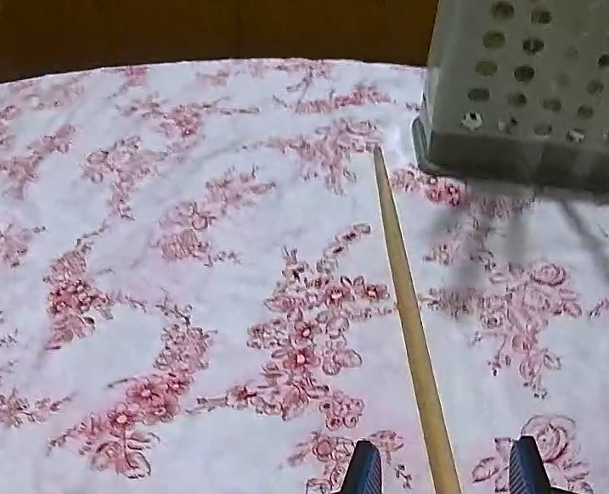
[INFO] range to point (408, 199): 9 inches
[INFO] point (216, 406) distance from viewpoint: 6 inches
[INFO] point (204, 272) depth (from camera): 8 inches
[INFO] real distance point (204, 272) to point (45, 467): 4 inches
